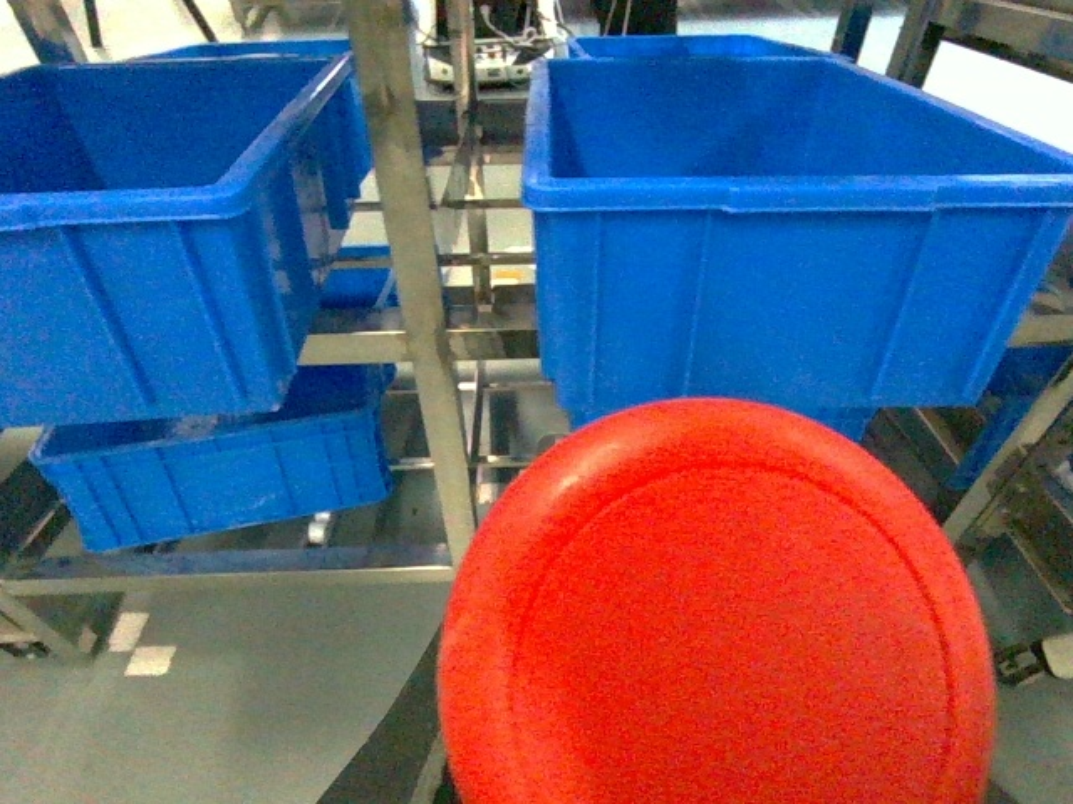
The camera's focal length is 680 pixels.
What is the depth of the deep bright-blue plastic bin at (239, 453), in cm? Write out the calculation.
Actual size ≈ 41.0 cm
Edges: (56, 487), (380, 428)
Apparent size = √((380 - 56)² + (487 - 428)²) = 329 px
Depth = focal length · actual size / apparent size = 680 · 41.0 / 329 = 84.7 cm
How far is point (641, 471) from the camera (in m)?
0.078
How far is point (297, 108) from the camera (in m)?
0.564
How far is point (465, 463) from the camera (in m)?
0.765
